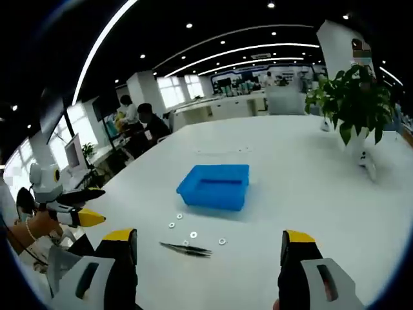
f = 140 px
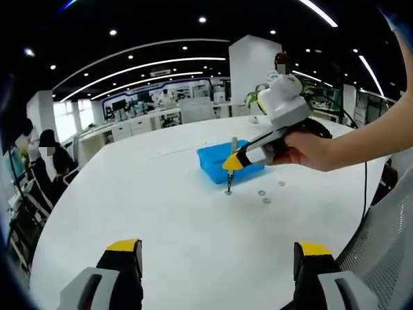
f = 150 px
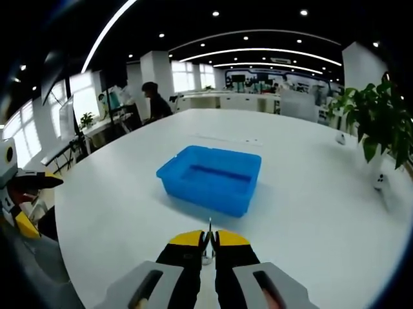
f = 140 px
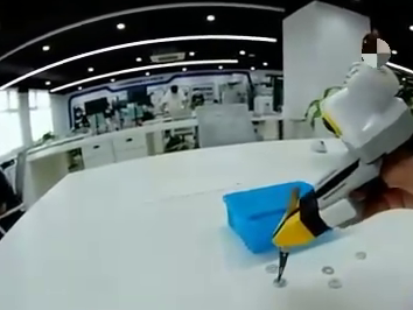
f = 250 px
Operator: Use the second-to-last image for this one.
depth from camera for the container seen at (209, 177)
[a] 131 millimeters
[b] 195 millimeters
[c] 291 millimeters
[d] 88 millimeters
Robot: c
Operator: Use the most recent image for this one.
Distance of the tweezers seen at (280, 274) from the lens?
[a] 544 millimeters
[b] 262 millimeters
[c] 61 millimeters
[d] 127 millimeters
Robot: b
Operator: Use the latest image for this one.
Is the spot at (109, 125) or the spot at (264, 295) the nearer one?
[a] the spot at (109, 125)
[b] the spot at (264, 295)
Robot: b
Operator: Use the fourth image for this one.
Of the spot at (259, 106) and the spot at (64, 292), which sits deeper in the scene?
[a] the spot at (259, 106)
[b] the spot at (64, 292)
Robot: a
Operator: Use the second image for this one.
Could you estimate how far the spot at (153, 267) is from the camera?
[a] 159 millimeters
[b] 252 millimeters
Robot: a
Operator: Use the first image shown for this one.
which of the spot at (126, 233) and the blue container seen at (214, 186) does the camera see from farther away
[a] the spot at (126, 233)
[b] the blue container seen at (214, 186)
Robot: b
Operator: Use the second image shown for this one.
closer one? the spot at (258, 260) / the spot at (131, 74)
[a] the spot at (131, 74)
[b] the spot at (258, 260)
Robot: b
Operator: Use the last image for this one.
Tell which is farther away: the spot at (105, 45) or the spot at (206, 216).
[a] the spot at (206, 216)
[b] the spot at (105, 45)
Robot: b
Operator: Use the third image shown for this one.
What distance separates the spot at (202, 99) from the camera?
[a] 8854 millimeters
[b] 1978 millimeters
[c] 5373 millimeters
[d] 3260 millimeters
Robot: d
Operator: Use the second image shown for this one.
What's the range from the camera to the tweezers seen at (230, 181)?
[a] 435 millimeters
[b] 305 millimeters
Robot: b
